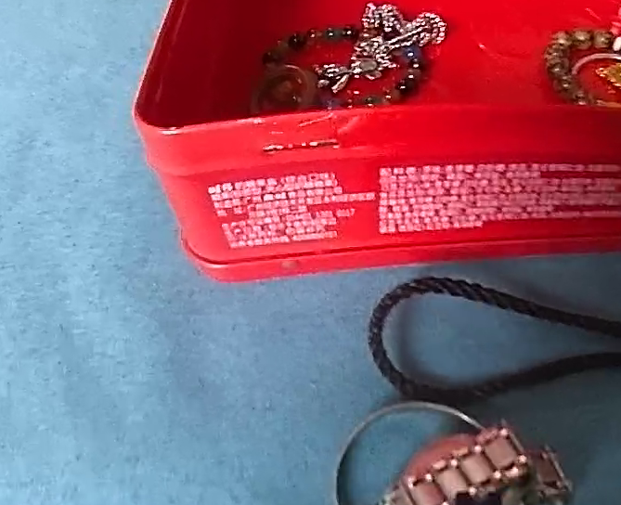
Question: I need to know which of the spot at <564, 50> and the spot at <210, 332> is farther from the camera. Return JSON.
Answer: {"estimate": "spot at <564, 50>"}

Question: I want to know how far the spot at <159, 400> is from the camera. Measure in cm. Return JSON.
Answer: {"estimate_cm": 16.2}

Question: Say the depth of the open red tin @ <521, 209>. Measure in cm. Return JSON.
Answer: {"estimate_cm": 15.5}

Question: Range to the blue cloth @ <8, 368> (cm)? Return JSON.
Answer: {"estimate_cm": 17.6}

